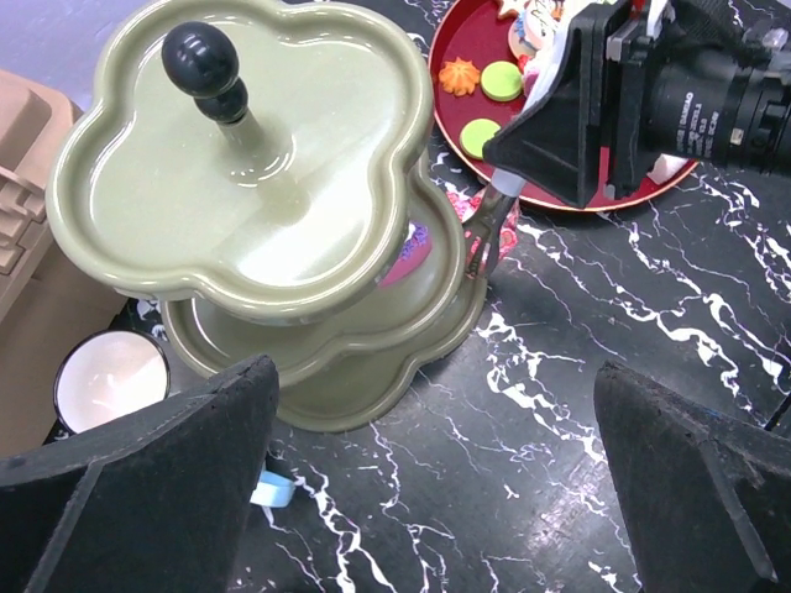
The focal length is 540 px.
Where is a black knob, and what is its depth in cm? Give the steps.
Position in the image: (199, 54)
Edges: (187, 93), (233, 47)
Size in the image = √((233 - 187)² + (93 - 47)²) = 65 px
Physical size ≈ 2.7 cm
Depth = focal length · physical size / size in the image = 540 · 2.7 / 65 = 22.4 cm
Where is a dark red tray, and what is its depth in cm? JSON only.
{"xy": [472, 30], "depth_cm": 58.1}
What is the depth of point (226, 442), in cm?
11.4
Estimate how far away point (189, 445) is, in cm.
9.8
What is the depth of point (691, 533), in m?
0.091
